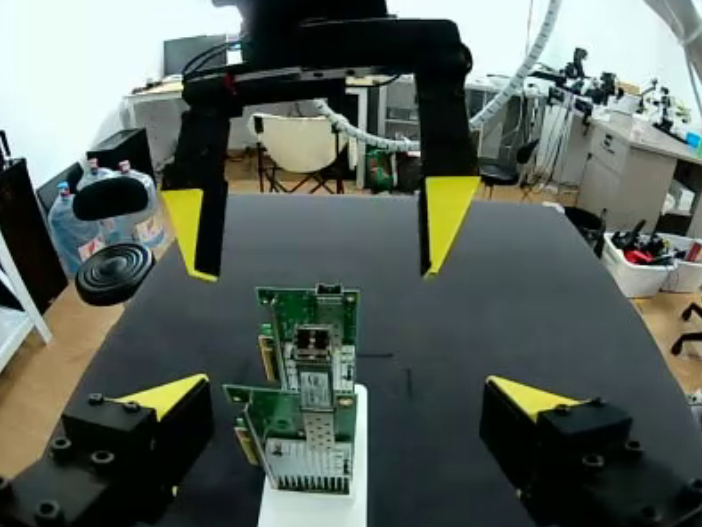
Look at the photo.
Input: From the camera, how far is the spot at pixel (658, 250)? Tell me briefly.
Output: The spot at pixel (658, 250) sits 1.49 m from the camera.
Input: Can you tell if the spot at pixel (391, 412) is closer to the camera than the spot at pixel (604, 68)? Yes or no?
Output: Yes
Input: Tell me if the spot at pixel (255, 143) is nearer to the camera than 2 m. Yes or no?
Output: No
